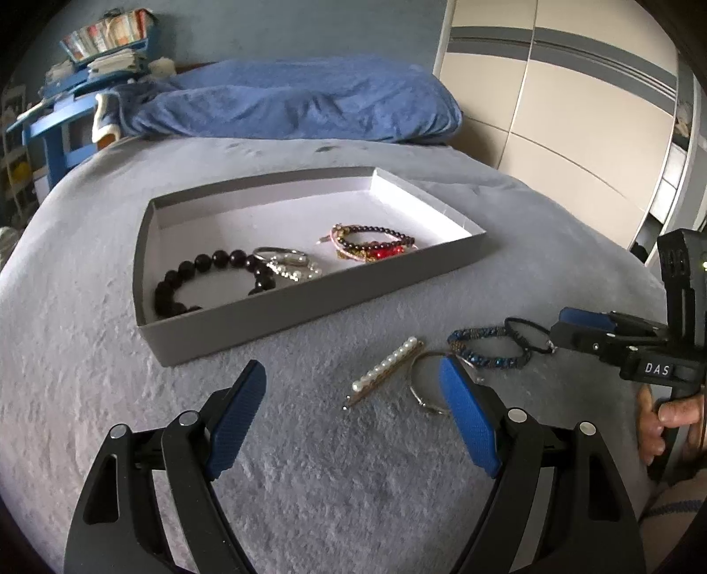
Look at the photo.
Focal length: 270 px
1. From where this photo was taken, how far away is pixel (165, 192) in cm?
30.9 centimeters.
2. How far back from the lens is pixel (512, 245) in cm?
32.6 centimeters.
3. What's the camera depth reading for pixel (477, 421) in cm?
7.4 centimeters.
4. Depth estimate for pixel (314, 437), please. In cm, please.
11.6 centimeters.
